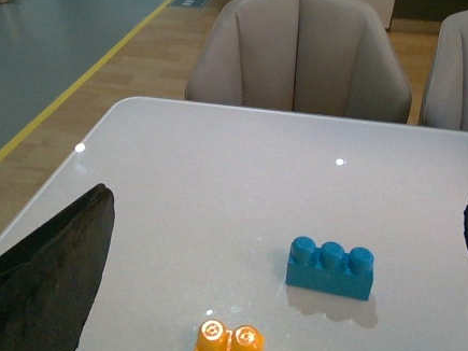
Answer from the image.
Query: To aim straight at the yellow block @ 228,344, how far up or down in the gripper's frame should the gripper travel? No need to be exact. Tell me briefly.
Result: That's 0.31 metres down, gripper frame.
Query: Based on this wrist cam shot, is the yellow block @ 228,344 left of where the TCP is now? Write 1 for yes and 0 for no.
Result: 1
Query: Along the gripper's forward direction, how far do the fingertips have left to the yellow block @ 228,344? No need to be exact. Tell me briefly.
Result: Looks like 0.15 metres.
